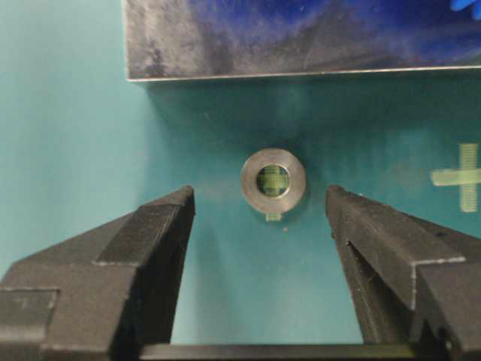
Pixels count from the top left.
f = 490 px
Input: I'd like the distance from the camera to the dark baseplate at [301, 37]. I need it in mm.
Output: 151 millimeters.
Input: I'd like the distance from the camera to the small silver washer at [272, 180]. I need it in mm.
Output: 178 millimeters.
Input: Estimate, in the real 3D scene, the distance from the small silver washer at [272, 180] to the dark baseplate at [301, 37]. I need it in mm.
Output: Looks like 52 millimeters.
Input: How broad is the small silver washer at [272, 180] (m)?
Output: Just about 0.02 meters.
